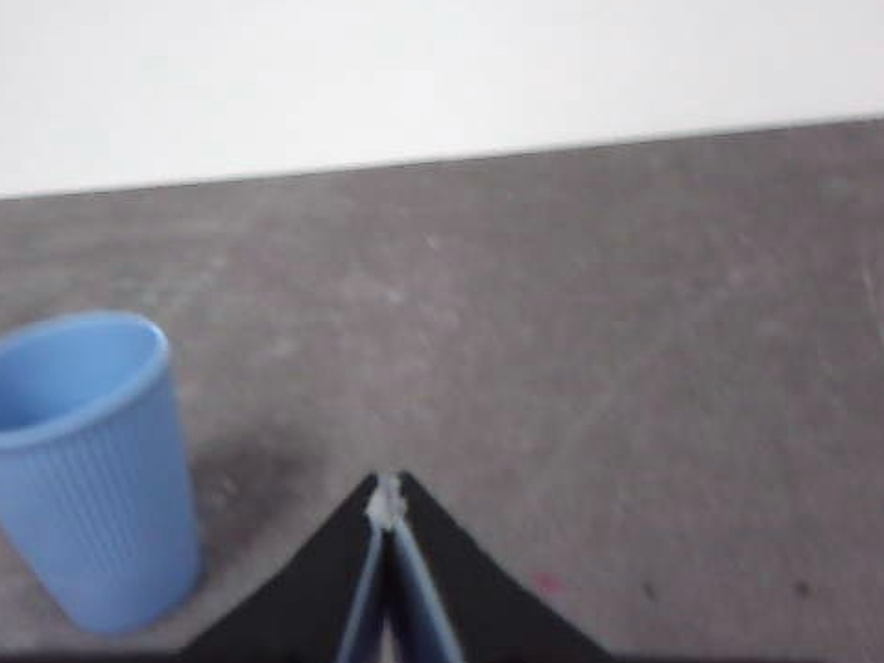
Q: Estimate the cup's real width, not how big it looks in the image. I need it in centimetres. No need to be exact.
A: 7 cm.
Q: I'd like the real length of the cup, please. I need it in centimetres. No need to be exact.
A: 12 cm.
